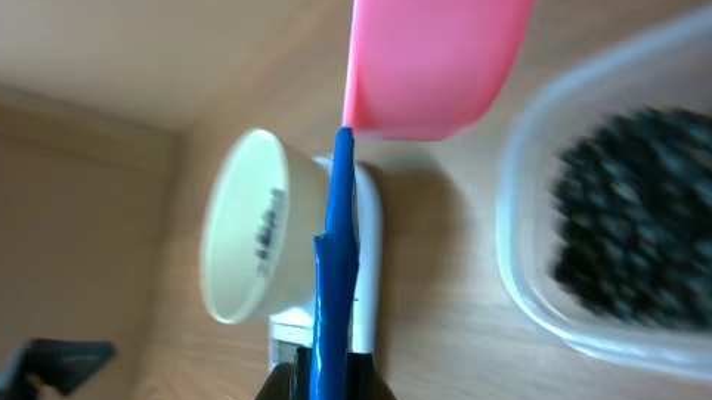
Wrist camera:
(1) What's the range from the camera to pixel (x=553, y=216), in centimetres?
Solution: Depth: 22.3 cm.
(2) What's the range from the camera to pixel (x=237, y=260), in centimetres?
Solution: Depth: 47.0 cm.
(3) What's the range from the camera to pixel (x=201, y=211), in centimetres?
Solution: Depth: 86.0 cm.
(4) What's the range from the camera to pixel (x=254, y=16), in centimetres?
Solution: Depth: 68.3 cm.
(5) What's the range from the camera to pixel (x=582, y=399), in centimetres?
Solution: Depth: 24.7 cm.
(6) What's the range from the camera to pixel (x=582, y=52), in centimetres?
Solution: Depth: 29.0 cm.
